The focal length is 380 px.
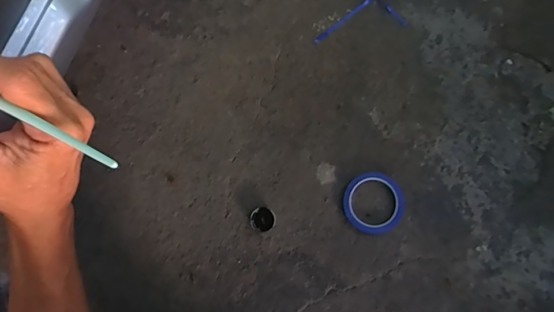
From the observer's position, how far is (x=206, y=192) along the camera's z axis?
645mm

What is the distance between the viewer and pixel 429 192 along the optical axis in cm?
64.0

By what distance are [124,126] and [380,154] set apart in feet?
1.483

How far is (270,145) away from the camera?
664 millimetres

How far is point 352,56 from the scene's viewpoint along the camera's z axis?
70.0 cm

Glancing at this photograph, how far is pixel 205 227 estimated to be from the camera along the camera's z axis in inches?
24.93

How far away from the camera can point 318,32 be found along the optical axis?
0.707 m

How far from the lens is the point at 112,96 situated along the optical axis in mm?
683

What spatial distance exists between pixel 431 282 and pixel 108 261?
1.715 ft

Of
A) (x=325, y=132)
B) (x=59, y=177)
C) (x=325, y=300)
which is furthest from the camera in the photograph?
(x=325, y=132)

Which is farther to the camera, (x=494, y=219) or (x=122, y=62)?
(x=122, y=62)

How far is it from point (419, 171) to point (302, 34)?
32.7 centimetres

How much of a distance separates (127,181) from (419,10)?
2.026 feet

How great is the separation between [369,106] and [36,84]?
546mm

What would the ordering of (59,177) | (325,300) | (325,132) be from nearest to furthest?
(59,177)
(325,300)
(325,132)

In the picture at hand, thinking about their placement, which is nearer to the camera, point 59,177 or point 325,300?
point 59,177

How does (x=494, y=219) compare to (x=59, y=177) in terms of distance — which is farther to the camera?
(x=494, y=219)

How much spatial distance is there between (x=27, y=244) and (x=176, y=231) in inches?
14.52

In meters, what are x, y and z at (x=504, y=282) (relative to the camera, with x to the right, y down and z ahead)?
(0.356, 0.199, 0.593)

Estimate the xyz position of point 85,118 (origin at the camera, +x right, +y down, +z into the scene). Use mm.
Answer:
(-135, -26, 267)

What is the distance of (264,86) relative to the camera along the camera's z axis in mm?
686

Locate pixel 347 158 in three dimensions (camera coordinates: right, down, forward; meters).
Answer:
(0.122, 0.003, 0.655)

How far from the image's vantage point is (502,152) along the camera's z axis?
2.132ft
